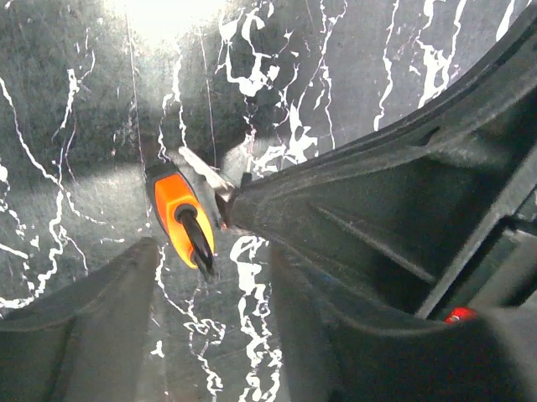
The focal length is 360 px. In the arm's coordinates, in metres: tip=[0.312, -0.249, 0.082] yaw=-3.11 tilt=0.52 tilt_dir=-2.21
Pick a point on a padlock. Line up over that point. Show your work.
Padlock: at (179, 208)
Going straight down, the gripper lands at: (202, 233)
Offset right in the picture ≈ -0.006 m
Offset up in the picture ≈ 0.007 m
Picture right, in the arm's axes = (cos(yaw), sin(yaw)) = (cos(-3.11), sin(-3.11)) = (-1.000, -0.032)
Picture up, in the arm's axes = (-sin(yaw), cos(yaw)) = (0.032, -1.000)
Move = offset right · picture right + offset up · picture up = -0.006 · (-1.000, -0.032) + 0.007 · (0.032, -1.000) = (0.006, -0.007) m
Target = tip + move = (0.312, -0.249) + (0.006, -0.007) = (0.318, -0.256) m
Length of the move = √(0.006² + (-0.007)²) = 0.009 m
Lined up to begin with (within 0.02 m)? 0.009 < 0.02, so yes
